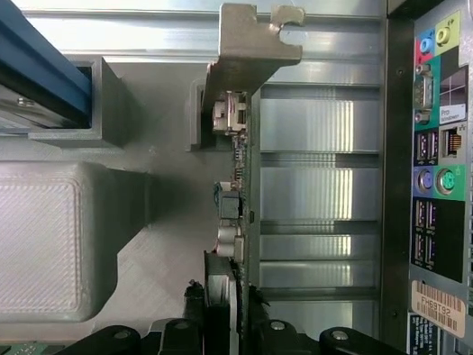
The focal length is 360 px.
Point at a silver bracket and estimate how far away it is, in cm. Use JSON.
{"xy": [253, 52], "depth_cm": 8.1}
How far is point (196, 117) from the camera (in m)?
0.16
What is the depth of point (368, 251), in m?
0.21
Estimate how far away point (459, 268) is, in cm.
16.0
